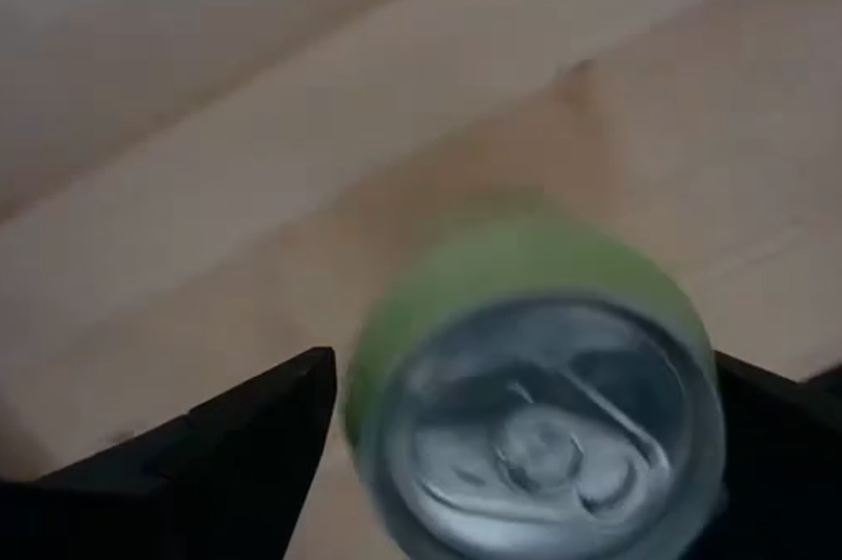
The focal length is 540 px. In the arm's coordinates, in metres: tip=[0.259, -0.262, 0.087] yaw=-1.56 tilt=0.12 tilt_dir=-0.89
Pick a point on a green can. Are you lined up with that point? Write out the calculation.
Green can: pixel (533, 412)
Going straight down, the gripper lands at: (517, 375)
Gap right in the picture ≈ -0.001 m
Gap up in the picture ≈ 0.004 m
Picture right, in the arm's axes = (cos(yaw), sin(yaw)) = (cos(-1.56), sin(-1.56)) = (0.011, -1.000)
Picture up, in the arm's axes = (-sin(yaw), cos(yaw)) = (1.000, 0.011)
Move = gap right * picture right + gap up * picture up = -0.001 * (0.011, -1.000) + 0.004 * (1.000, 0.011) = (0.004, 0.001) m
Goal = tip + move = (0.259, -0.262) + (0.004, 0.001) = (0.263, -0.261) m
Distance to move = sqrt(0.004^2 + 0.001^2) = 0.004 m
Lined up (within 0.02 m)? 0.004 < 0.02, so yes
